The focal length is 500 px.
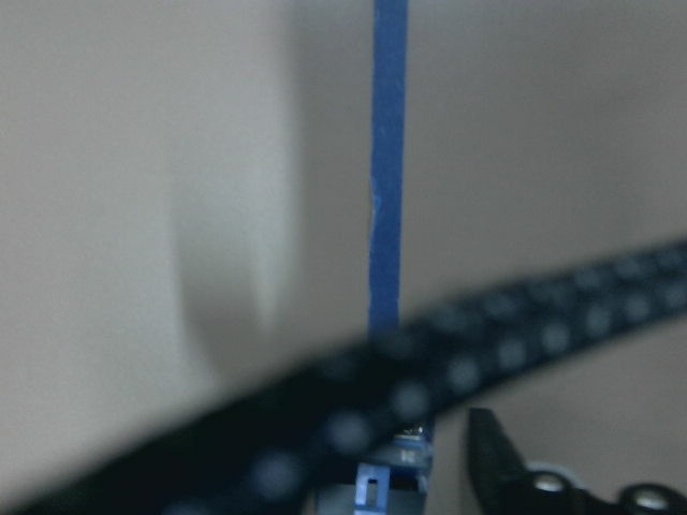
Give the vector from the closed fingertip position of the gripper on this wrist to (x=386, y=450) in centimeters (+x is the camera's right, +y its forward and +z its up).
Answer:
(-0.1, -1.9, 0.3)

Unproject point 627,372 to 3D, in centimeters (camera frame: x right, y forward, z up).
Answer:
(9.5, 16.8, -3.8)

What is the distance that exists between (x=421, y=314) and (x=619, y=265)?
0.066 metres

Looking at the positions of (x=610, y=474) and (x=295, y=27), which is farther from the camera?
(x=610, y=474)

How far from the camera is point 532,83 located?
15.3 centimetres

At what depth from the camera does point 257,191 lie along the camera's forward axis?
0.525ft

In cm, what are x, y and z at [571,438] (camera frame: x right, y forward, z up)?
(7.8, 17.2, -6.2)

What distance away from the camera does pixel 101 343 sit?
170mm

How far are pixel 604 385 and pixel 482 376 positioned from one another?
0.169ft

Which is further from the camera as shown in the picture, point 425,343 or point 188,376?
point 188,376

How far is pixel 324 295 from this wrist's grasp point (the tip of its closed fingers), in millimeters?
50

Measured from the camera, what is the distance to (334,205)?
160mm

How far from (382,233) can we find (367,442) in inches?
2.53

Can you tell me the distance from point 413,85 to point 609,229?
7.8cm

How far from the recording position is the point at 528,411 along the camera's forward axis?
0.560 ft

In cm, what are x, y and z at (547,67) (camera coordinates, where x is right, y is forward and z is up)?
(6.2, 15.2, 5.9)

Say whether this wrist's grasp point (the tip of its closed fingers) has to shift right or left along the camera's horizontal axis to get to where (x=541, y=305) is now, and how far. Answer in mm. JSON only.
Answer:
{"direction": "right", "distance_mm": 52}

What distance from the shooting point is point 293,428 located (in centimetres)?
13.0

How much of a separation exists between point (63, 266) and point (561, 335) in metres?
0.166

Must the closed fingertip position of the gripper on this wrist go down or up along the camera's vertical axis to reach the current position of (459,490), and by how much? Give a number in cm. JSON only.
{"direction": "down", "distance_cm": 2.0}

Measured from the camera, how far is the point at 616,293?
16.3 centimetres

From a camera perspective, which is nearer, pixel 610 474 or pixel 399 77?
pixel 399 77

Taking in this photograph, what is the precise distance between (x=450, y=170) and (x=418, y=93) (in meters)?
0.026

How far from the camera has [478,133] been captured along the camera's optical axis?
155mm

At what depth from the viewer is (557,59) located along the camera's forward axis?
15.2 centimetres
